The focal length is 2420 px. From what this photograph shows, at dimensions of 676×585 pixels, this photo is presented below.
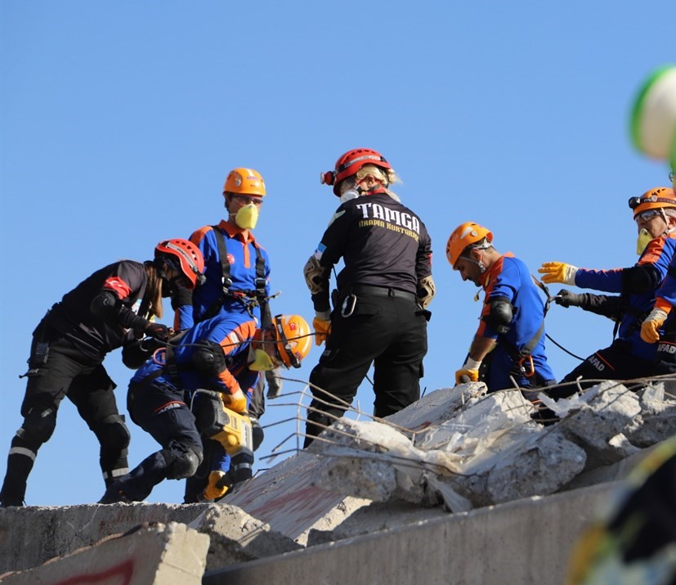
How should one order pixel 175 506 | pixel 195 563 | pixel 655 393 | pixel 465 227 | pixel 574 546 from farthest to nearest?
1. pixel 465 227
2. pixel 175 506
3. pixel 655 393
4. pixel 195 563
5. pixel 574 546

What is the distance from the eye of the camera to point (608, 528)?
274 centimetres

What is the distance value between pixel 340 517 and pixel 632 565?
636 cm

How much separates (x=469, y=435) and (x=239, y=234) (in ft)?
25.8

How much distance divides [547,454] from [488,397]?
205cm

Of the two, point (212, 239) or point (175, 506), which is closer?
point (175, 506)

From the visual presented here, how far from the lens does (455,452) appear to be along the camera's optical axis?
8.49m

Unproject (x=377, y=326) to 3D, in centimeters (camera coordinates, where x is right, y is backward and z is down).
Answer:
(21, -1312, 19)

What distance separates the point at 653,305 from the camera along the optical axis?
13.1 metres

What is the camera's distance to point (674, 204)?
1418 cm

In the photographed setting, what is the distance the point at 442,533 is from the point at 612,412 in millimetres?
1729

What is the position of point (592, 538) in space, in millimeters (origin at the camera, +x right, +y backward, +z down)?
(292, -2787, 283)

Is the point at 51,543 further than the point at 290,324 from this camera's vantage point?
No

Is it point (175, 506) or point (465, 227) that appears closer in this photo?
point (175, 506)

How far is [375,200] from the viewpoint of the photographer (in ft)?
45.1

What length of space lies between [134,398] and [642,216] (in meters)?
3.20

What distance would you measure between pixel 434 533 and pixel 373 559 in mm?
276

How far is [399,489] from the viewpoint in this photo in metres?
8.04

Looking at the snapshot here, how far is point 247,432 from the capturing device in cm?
1528

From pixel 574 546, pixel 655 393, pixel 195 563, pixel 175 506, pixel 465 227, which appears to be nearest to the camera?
pixel 574 546

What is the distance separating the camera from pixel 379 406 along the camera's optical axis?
44.7 ft

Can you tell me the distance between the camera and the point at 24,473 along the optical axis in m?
14.3

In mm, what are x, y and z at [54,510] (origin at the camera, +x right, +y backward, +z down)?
(-1451, -12398, 1117)
